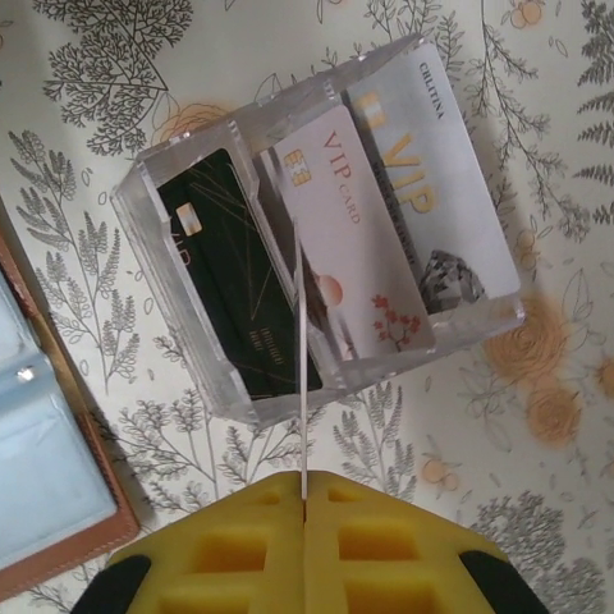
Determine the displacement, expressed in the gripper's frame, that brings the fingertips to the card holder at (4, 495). left: 116 millimetres; down: 78 millimetres; forward: 76 millimetres
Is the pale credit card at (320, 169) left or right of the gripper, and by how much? right: 8 millimetres
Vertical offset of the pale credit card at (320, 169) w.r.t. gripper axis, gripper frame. up: 42 millimetres
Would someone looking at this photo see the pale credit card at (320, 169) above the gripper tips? yes
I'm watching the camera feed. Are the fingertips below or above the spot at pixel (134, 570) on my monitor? above
